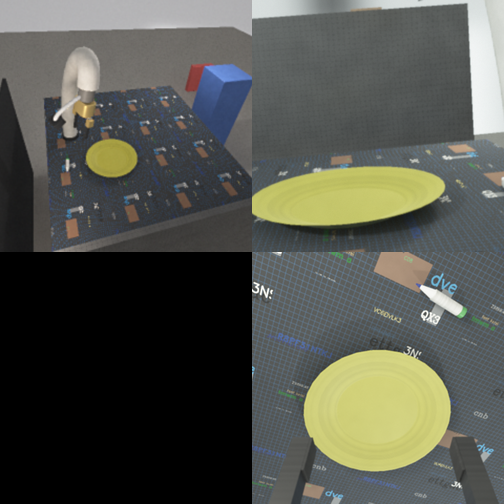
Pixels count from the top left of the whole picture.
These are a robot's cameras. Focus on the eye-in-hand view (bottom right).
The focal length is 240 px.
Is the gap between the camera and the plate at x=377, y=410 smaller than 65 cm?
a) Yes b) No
a
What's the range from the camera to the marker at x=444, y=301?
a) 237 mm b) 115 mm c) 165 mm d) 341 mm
d
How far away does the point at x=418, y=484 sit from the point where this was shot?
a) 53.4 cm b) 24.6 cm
a
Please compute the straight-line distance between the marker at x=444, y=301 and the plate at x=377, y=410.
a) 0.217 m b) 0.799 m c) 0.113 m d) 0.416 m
a
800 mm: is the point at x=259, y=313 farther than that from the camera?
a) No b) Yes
a
